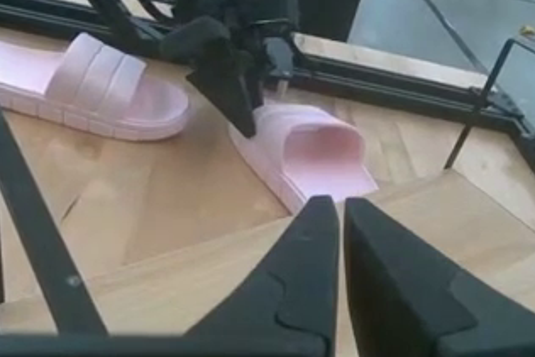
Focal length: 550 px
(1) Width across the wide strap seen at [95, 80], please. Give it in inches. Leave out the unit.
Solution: 2.7
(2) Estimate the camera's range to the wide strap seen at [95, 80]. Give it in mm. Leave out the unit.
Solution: 487
